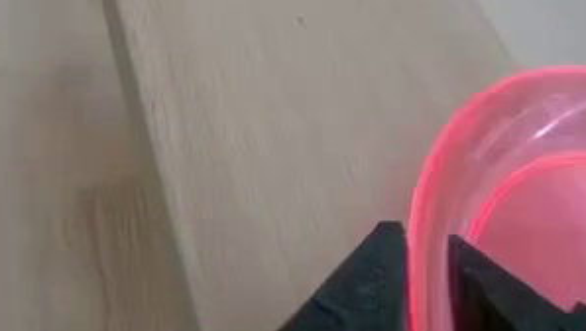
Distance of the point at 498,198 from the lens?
0.14 metres
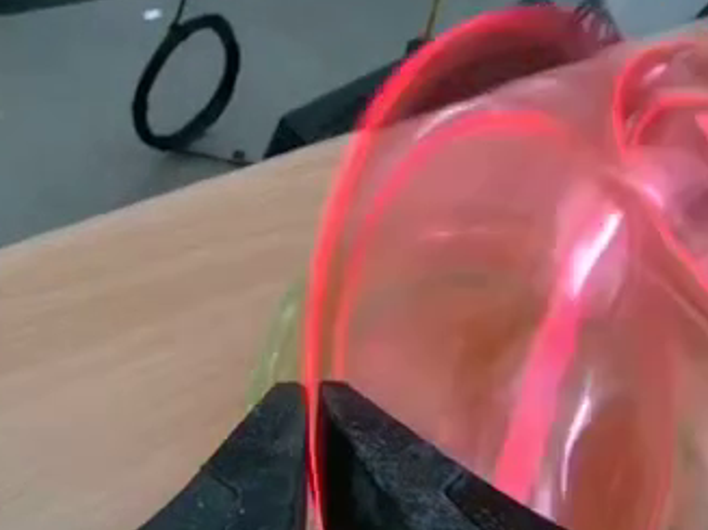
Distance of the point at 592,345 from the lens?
0.19 metres
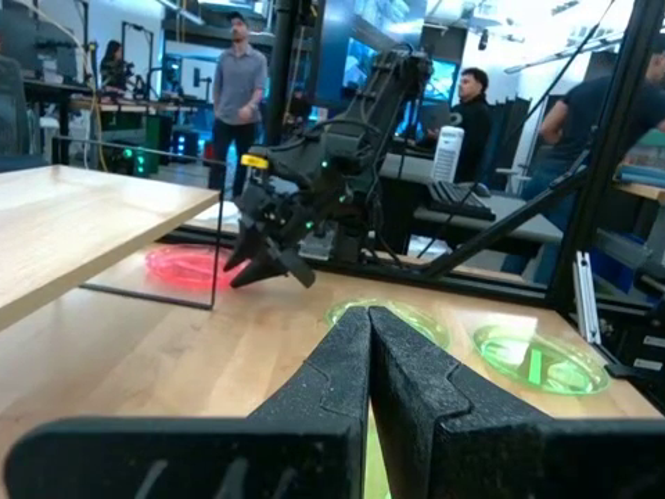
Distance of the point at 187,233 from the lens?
0.76 metres
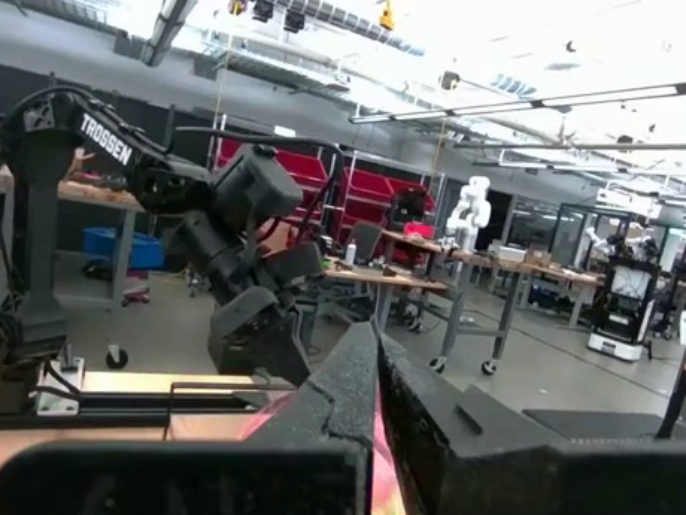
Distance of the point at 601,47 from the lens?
4.00 metres
